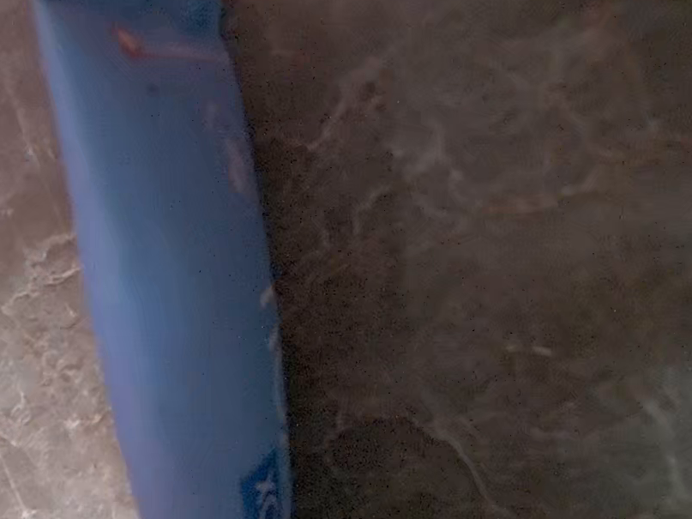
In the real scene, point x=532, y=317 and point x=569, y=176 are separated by two centimetres, point to point.
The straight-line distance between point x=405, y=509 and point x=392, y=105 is six centimetres.
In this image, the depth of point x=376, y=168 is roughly nine centimetres.
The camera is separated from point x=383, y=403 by nine centimetres.
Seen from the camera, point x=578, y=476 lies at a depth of eight centimetres.
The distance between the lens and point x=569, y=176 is eight centimetres.
